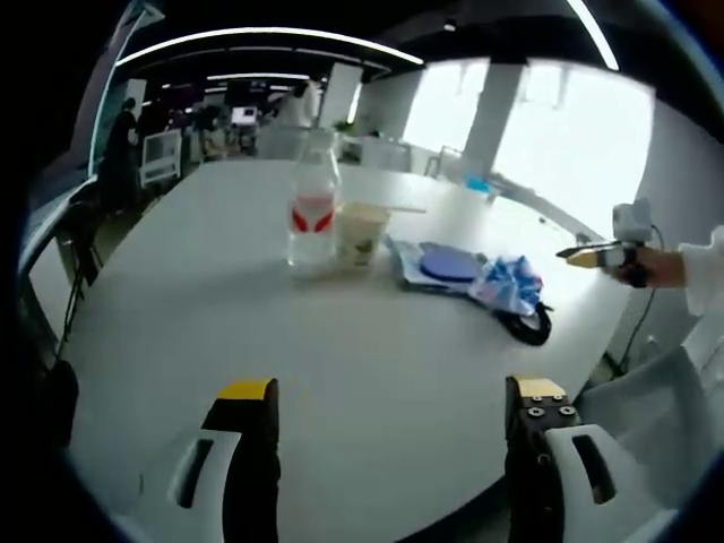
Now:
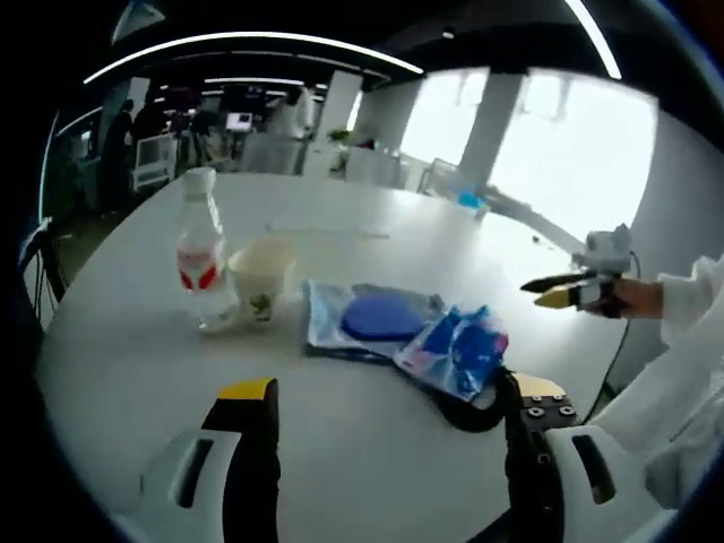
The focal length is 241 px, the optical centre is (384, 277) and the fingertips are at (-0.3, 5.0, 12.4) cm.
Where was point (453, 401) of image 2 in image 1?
[516, 322]
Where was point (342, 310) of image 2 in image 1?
[417, 260]
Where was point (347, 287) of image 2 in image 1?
[416, 244]
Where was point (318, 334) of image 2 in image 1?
[409, 274]
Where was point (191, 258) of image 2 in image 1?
[312, 202]
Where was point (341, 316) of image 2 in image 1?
[418, 264]
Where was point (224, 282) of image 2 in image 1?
[332, 229]
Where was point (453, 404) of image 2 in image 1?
[515, 326]
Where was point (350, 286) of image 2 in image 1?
[417, 243]
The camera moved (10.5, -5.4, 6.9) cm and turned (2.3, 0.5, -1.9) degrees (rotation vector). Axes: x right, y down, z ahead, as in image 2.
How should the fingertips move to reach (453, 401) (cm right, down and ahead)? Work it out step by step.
Same point in image 1: (516, 322)
Lens distortion: too large to triangulate
Estimated depth ≈ 23.1 cm
Right of the camera ≈ 7.5 cm
Down from the camera ≈ 13.5 cm
From the fingertips = (right, down, depth) − fingertips = (7.5, 13.5, 23.1) − (-0.3, 5.0, 12.4) = (7.8, 8.5, 10.7) cm
Between the fingers? no
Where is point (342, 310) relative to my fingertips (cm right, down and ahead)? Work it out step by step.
Same point in image 1: (417, 260)
Lens distortion: small
With the camera's turn undone = (417, 260) rotated by (-2.3, -0.5, 1.9) degrees = (415, 271)
Shift in x = 415 − 342 = 73 px
Pixels from centre = 415 − 384 = 31 px
Depth = (focal length × move right − pixels from centre × move ahead) / shift = (241 × 10.5 − 31 × 6.9) / 73 = (2530.5 − 213.9) / 73 = 2316.6 / 73 = 31.7 cm
Right of the camera ≈ -5.7 cm
Down from the camera ≈ 4.4 cm
From the fingertips = (right, down, depth) − fingertips = (-5.7, 4.4, 31.7) − (-0.3, 5.0, 12.4) = (-5.4, -0.6, 19.3) cm
Between the fingers? no
